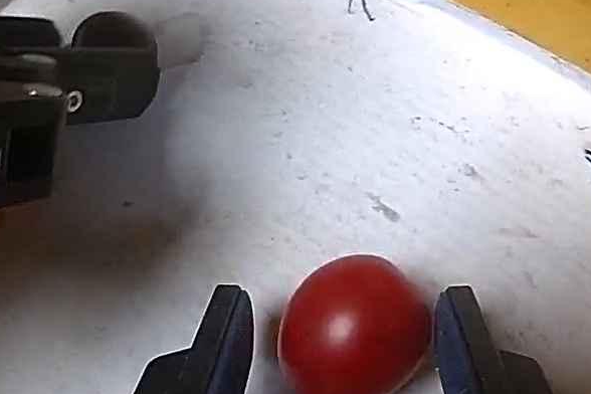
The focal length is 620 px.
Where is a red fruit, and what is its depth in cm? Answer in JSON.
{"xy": [355, 333], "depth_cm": 10.3}
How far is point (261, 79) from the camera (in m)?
0.174
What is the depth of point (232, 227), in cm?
15.0
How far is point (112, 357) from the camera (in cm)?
13.3
